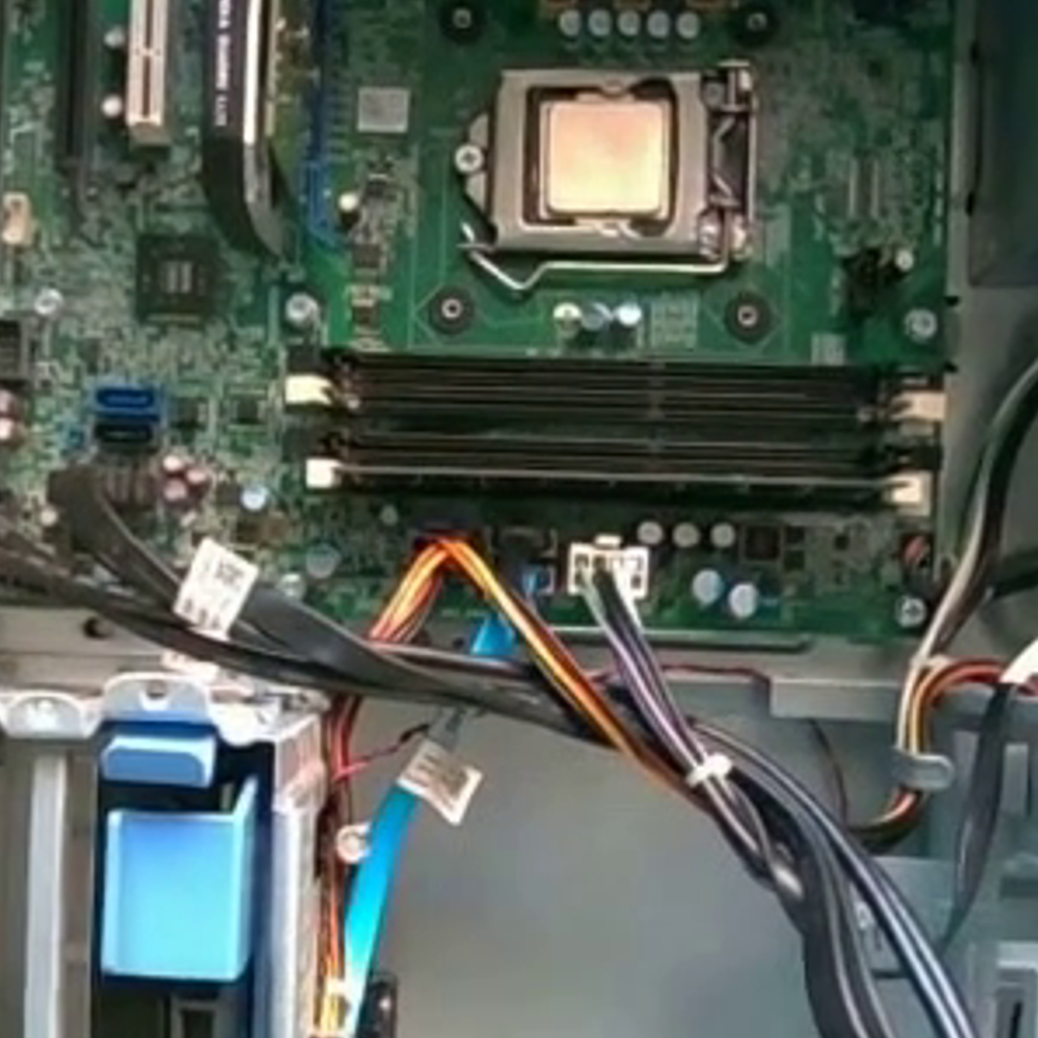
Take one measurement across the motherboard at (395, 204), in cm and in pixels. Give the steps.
True span ≈ 24.2 cm
Opposite edges: (3, 194), (946, 219)
Span in the image = √((946 - 3)² + (219 - 194)²) = 943 px
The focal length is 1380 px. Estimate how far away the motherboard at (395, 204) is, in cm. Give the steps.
Distance from the camera = focal length × true span / span in the image = 1380 × 24.2 / 943 = 35.4 cm
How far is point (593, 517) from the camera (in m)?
0.345
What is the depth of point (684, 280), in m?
0.349
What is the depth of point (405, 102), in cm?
35.2
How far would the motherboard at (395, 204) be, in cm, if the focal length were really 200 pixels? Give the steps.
Distance from the camera = focal length × true span / span in the image = 200 × 24.2 / 943 = 5.1 cm
